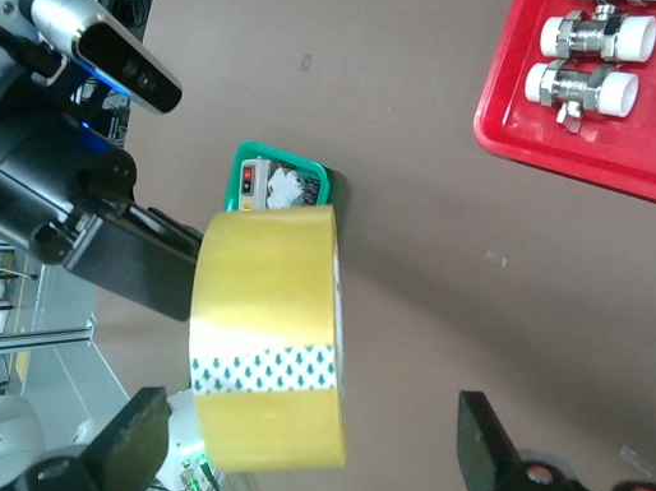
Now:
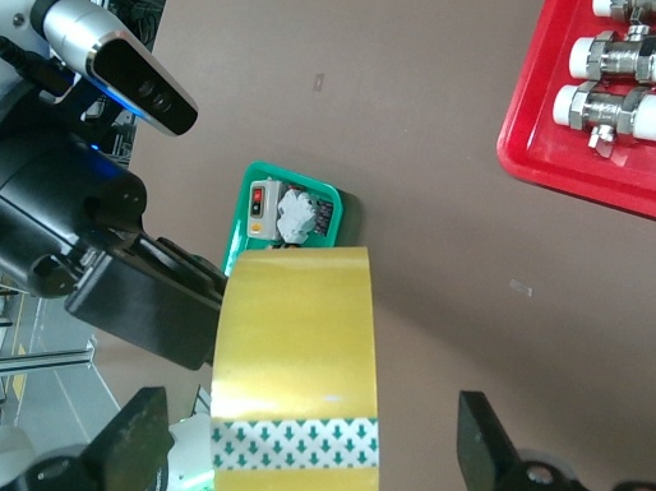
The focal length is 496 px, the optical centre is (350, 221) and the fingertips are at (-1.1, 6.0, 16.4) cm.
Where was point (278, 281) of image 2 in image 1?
[249, 234]
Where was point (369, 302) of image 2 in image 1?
[328, 250]
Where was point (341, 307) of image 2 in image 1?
[303, 255]
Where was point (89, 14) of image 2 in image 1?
[73, 0]
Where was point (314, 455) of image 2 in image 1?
[280, 379]
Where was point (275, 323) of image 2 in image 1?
[240, 271]
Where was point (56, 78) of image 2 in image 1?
[46, 61]
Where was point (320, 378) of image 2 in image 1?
[285, 313]
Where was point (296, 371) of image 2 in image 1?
[263, 309]
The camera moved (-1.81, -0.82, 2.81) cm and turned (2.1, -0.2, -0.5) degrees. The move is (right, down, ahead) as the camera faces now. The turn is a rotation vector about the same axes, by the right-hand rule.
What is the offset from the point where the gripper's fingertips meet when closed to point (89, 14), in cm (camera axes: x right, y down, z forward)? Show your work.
In image 1: (73, 0)
Lens distortion: small
Corrected for the turn = (73, 0) rotated by (-2.1, 0.2, 0.5) degrees = (81, 20)
Parallax in x = 81 - 89 = -8 px, too small to triangulate
Estimated depth ≈ 25.7 cm
Right of the camera ≈ -13.7 cm
Down from the camera ≈ -10.9 cm
Offset = (right, down, depth) - fingertips = (-13.7, -10.9, 25.7) - (-1.1, 6.0, 16.4) = (-12.6, -16.9, 9.3) cm
Is that point where the fingertips would close? no
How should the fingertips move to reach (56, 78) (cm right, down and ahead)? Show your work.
In image 1: (46, 61)
Lens distortion: small
Corrected for the turn = (46, 61) rotated by (-2.1, 0.2, 0.5) degrees = (53, 79)
Parallax in x = 53 - 56 = -3 px, too small to triangulate
Estimated depth ≈ 27.0 cm
Right of the camera ≈ -16.2 cm
Down from the camera ≈ -7.9 cm
Offset = (right, down, depth) - fingertips = (-16.2, -7.9, 27.0) - (-1.1, 6.0, 16.4) = (-15.1, -13.9, 10.6) cm
Is that point where the fingertips would close? no
